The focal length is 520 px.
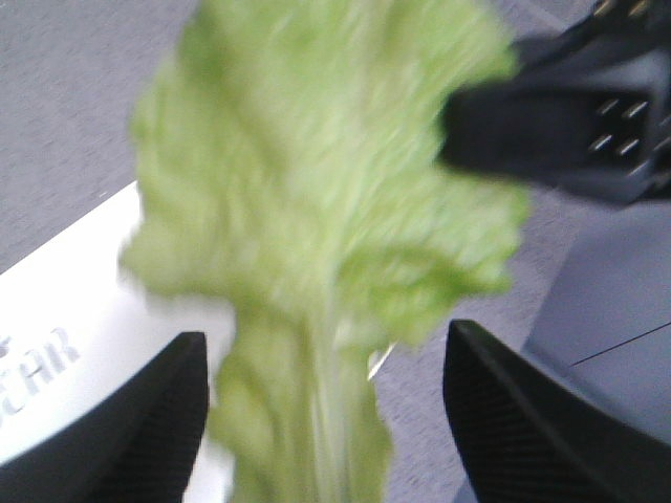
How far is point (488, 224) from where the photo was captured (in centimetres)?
14.9

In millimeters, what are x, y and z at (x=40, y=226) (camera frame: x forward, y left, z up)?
(426, 233, 2)

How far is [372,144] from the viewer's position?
133 mm

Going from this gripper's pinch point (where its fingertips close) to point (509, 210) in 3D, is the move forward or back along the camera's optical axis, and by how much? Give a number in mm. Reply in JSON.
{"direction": "forward", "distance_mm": 31}

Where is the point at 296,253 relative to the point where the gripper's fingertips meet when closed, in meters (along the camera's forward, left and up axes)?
(0.005, 0.007, 0.024)

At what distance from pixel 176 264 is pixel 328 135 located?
0.165ft

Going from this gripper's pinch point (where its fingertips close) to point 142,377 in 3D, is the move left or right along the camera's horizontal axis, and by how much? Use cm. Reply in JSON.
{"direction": "left", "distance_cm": 3.2}

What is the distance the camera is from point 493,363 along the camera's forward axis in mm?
95

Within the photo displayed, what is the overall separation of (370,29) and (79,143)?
0.423 metres

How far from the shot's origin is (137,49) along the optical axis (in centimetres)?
56.5

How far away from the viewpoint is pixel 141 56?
0.561m

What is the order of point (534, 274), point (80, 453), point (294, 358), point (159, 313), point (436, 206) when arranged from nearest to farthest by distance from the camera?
point (80, 453) → point (294, 358) → point (436, 206) → point (159, 313) → point (534, 274)

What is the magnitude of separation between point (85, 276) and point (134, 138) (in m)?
0.319

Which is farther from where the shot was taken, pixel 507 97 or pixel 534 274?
pixel 534 274

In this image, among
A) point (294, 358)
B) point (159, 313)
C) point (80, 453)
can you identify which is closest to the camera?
point (80, 453)

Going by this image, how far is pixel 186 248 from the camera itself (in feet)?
0.429

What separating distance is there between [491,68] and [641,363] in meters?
1.086

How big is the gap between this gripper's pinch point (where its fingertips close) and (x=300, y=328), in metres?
0.009

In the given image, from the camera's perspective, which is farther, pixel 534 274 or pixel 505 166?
pixel 534 274

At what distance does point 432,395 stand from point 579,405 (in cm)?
38.6

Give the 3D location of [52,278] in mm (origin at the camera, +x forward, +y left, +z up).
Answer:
(405, 211, -38)

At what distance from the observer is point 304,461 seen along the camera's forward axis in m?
0.113

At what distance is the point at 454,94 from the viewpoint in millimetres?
141

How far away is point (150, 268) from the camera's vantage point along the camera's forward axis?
0.131 m

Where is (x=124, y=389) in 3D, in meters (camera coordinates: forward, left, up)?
(0.088, 0.034, -0.027)

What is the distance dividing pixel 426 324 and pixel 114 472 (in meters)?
0.092
